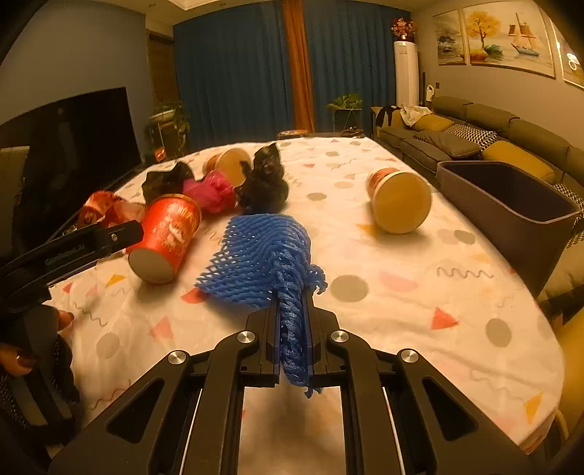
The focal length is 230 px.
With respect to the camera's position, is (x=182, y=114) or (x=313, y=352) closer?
(x=313, y=352)

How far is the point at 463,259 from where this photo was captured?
18.6cm

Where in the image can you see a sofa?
(494, 118)

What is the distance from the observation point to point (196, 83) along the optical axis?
8.239 ft

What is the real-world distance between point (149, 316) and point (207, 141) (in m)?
3.46

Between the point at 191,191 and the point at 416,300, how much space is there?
0.840 ft

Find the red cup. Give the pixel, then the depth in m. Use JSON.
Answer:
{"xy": [166, 238], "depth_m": 0.187}

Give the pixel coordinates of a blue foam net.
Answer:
(259, 256)

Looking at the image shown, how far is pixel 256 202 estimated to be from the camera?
27.0cm

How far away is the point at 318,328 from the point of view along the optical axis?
81mm

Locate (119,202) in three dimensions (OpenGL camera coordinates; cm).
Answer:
(-24.5, 5.3, -25.3)

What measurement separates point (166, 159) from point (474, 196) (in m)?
2.33

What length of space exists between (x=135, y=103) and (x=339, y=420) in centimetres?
273.2

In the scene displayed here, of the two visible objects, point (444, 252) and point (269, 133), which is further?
point (269, 133)

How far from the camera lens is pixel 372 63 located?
2.36 m

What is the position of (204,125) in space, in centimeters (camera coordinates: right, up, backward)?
(-129.3, 169.5, -290.9)

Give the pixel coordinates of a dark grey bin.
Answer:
[511,205]

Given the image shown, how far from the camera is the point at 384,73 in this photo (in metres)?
2.44

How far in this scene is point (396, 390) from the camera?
0.181 feet

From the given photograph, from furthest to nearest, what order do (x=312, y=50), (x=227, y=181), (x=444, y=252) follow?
(x=312, y=50)
(x=227, y=181)
(x=444, y=252)

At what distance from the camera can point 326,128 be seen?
9.784ft
